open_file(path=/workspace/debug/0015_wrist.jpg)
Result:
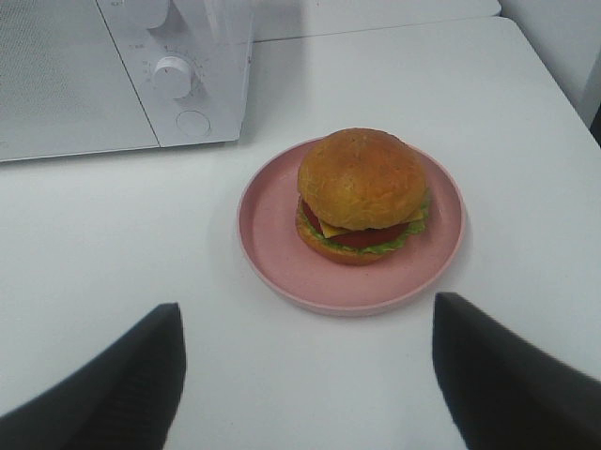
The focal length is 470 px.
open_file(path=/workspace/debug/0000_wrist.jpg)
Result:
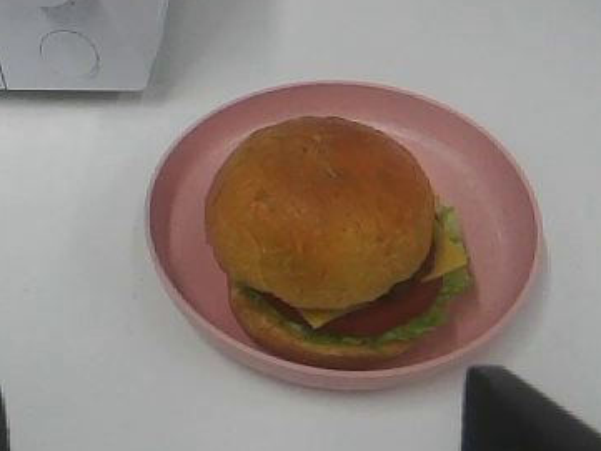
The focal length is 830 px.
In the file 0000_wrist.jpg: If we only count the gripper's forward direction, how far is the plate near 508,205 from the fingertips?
Roughly 0.320 m ahead of the tips.

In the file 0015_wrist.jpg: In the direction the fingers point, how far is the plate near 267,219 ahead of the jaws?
About 0.325 m along the axis.

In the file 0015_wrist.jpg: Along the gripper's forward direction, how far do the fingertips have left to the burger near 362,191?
About 0.236 m along the axis.

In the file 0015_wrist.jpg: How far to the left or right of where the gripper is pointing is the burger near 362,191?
0.051 m to the right, approximately.

